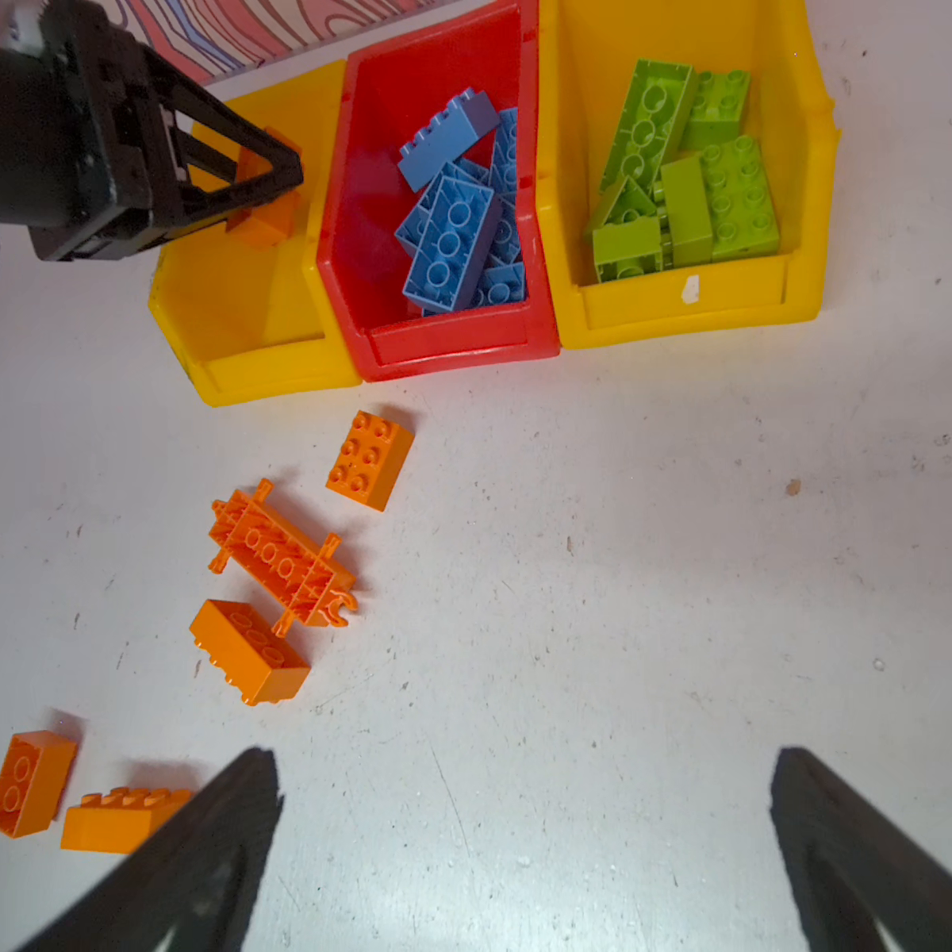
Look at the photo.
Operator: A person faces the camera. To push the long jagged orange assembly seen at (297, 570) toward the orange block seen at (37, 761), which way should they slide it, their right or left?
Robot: right
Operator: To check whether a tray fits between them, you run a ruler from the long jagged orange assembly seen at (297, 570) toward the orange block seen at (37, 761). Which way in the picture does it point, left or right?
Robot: left
